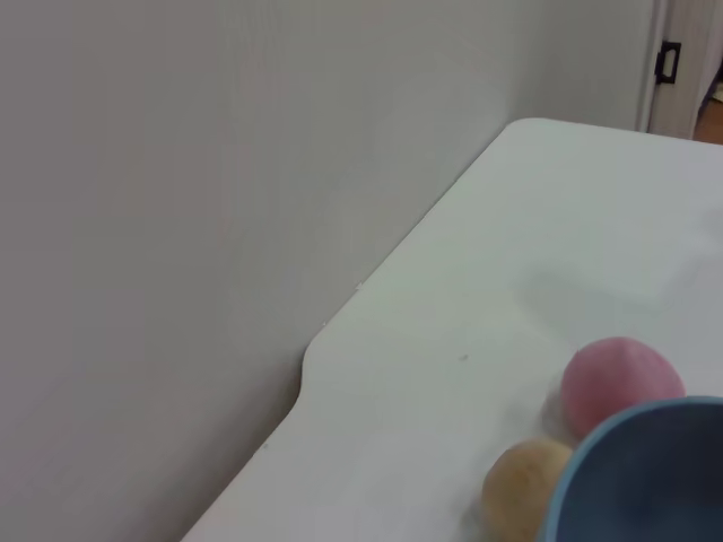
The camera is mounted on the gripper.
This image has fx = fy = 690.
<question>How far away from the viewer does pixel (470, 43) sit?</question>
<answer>It's 557mm away.</answer>
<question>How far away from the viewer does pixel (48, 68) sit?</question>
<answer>It's 255mm away.</answer>
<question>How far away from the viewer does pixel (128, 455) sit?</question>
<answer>It's 345mm away.</answer>
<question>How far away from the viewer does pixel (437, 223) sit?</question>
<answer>It's 560mm away.</answer>
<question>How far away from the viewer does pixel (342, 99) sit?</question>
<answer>It's 424mm away.</answer>
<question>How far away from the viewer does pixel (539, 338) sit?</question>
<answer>It's 443mm away.</answer>
